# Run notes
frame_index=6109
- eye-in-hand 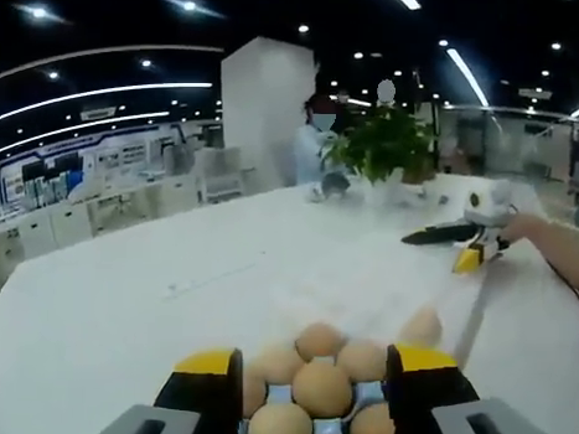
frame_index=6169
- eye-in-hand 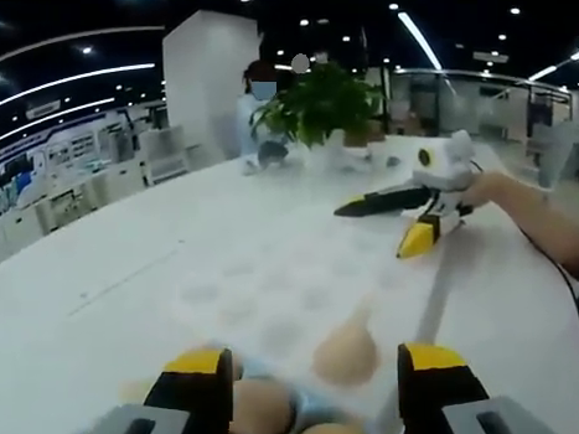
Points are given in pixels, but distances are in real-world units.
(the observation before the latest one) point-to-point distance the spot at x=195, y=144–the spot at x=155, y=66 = 1.97 meters
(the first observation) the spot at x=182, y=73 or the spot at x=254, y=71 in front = the spot at x=254, y=71
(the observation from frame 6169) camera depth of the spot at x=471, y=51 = 3.68 meters
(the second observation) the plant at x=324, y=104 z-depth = 0.65 meters
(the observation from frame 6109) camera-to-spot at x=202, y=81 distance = 4.31 meters
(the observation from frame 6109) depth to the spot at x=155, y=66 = 3.49 meters
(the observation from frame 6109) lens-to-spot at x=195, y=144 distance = 5.15 meters
